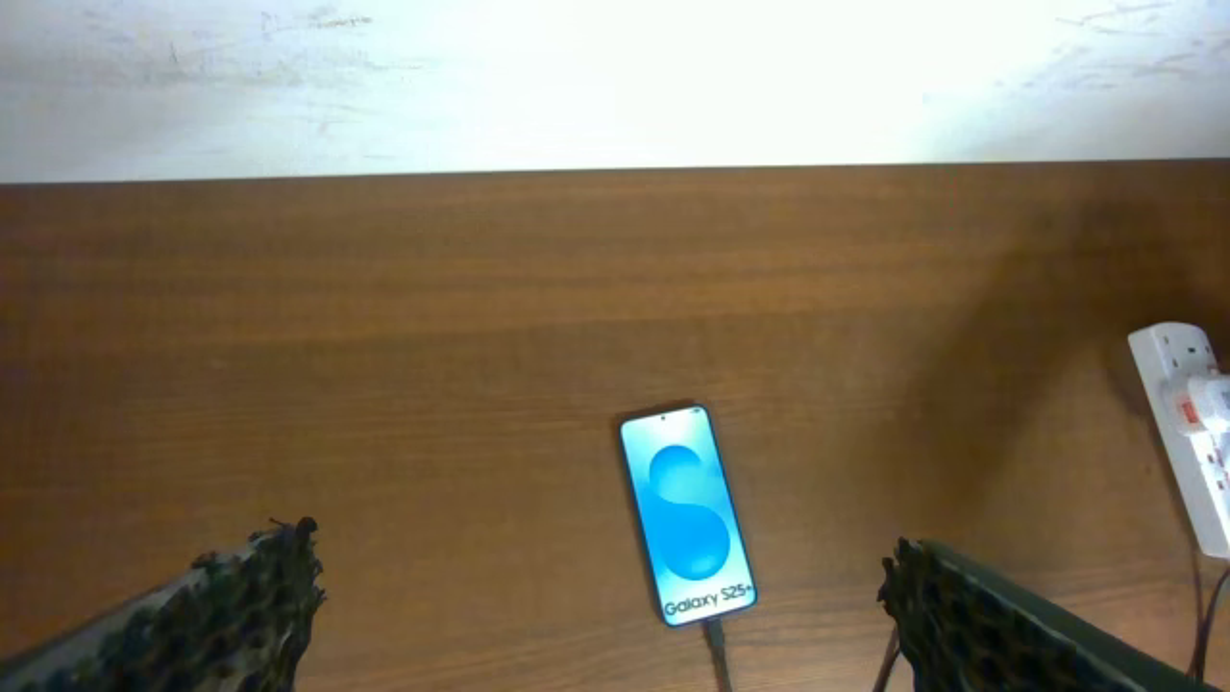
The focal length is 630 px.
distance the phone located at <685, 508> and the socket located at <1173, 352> Looks like 485 mm.
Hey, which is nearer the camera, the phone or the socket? The phone is closest.
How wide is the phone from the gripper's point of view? Just about 75 mm.
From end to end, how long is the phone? That's around 159 mm.
